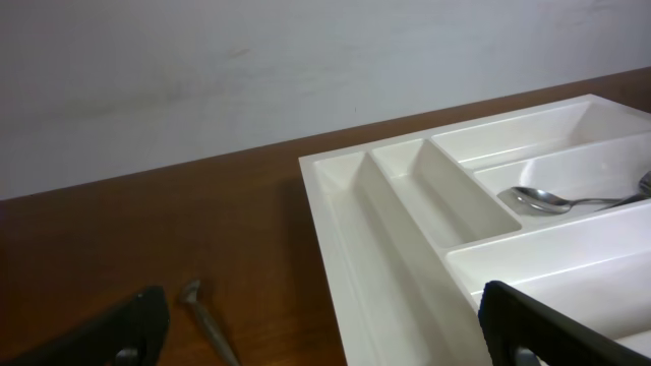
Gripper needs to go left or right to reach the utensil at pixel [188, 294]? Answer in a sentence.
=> Relative to the gripper, the utensil at pixel [188, 294] is on the left.
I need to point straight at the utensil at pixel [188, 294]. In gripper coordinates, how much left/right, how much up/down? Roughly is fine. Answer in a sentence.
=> To center the utensil at pixel [188, 294] on the tool axis, the gripper moves 13 cm to the left and 17 cm down.
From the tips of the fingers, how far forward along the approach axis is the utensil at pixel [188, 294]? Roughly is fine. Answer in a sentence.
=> Projected onto the approach axis, the distance from the fingertips to the utensil at pixel [188, 294] comes to 17 cm.
